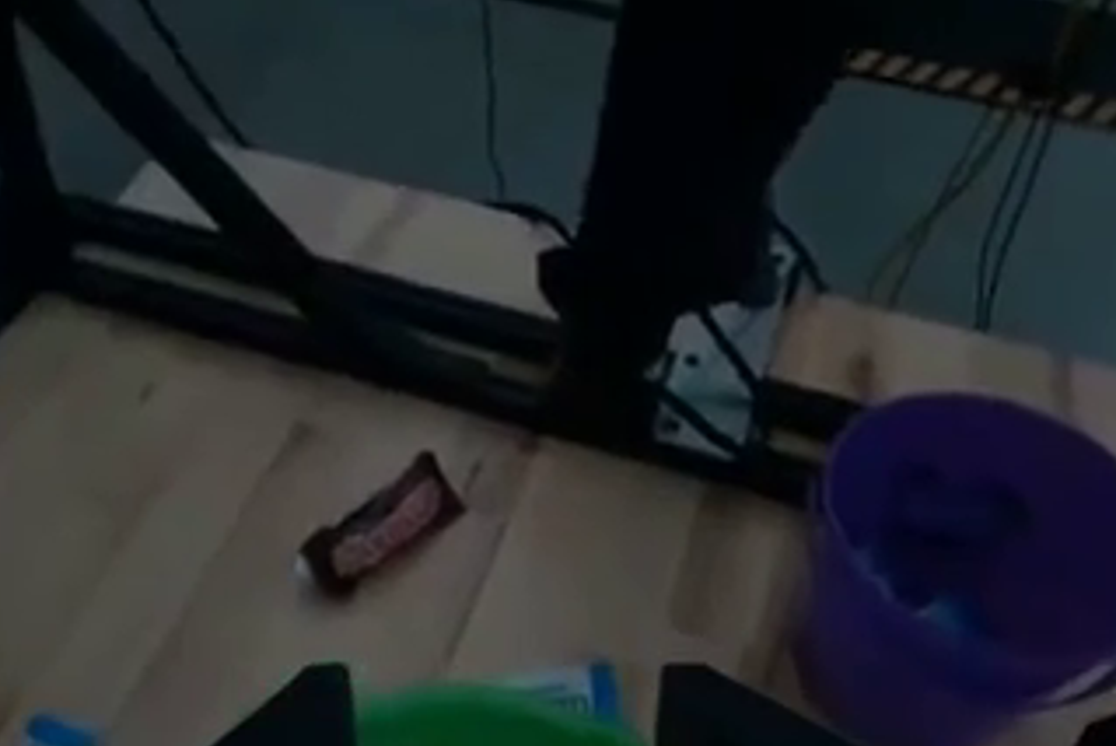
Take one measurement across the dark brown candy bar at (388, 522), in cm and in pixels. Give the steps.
Physical span ≈ 8.8 cm
Edge pixels: (312, 578), (445, 481)
Apparent span = √((445 − 312)² + (578 − 481)²) = 165 px
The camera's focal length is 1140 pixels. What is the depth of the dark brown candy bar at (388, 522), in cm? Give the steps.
Distance = focal length × physical span ÷ apparent span = 1140 × 8.8 ÷ 165 = 60.8 cm
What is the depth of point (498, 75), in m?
2.491
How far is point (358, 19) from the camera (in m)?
2.623
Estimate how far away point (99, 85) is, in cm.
58.4
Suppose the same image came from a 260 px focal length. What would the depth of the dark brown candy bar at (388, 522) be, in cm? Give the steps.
Distance = focal length × physical span ÷ apparent span = 260 × 8.8 ÷ 165 = 13.9 cm
